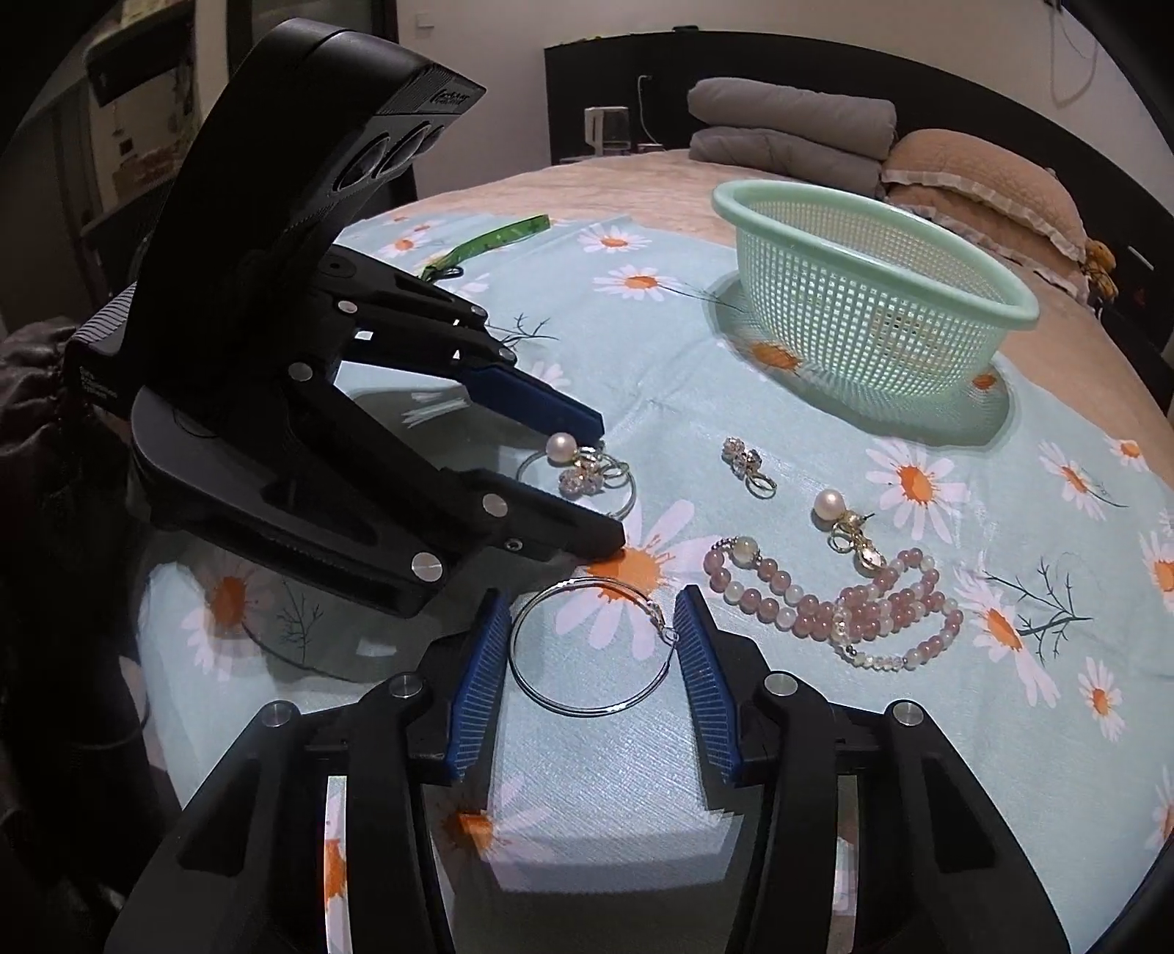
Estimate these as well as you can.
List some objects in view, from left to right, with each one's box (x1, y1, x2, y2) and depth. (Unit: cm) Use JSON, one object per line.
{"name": "green strap", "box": [420, 214, 550, 283], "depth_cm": 33.0}
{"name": "gray folded blanket", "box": [689, 127, 883, 197], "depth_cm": 95.1}
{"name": "pink bead bracelet", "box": [703, 536, 963, 671], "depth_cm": 12.3}
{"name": "light green plastic basket", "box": [712, 181, 1038, 399], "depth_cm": 14.6}
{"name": "pearl earring", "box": [722, 437, 777, 500], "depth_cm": 16.8}
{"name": "pearl earring", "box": [813, 488, 886, 574], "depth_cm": 14.2}

